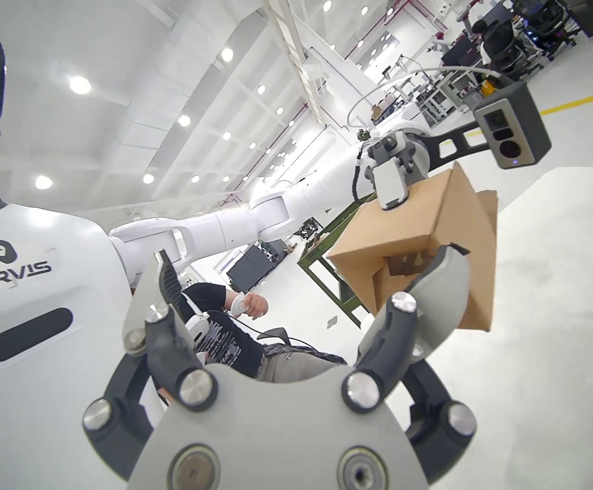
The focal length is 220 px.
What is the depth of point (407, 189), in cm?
17.2
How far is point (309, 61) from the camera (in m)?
5.384
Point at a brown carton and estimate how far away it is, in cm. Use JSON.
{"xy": [383, 249], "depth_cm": 14.5}
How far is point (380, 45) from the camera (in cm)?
570.9
